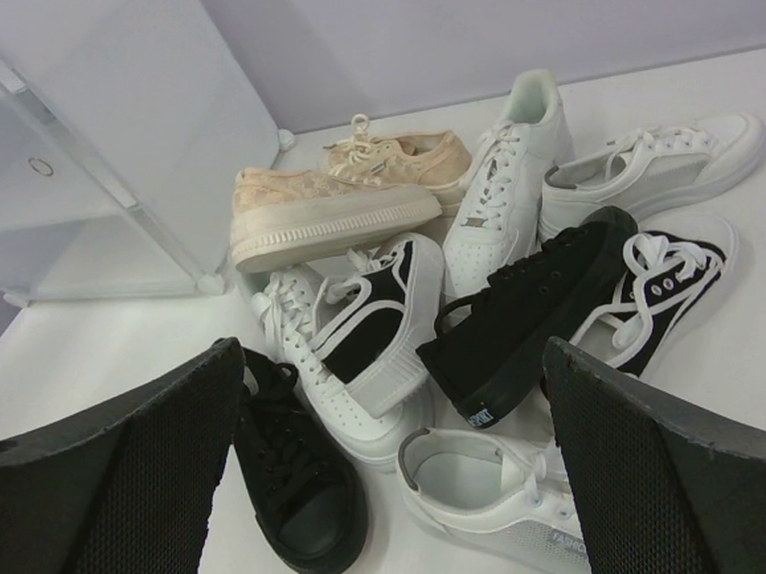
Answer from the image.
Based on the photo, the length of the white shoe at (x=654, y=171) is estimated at 22.6 cm.
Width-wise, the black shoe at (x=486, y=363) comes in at 7.3 cm.
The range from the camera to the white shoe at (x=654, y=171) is 47.8 cm.
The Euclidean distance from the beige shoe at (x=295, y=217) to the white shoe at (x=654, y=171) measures 33.3 cm.
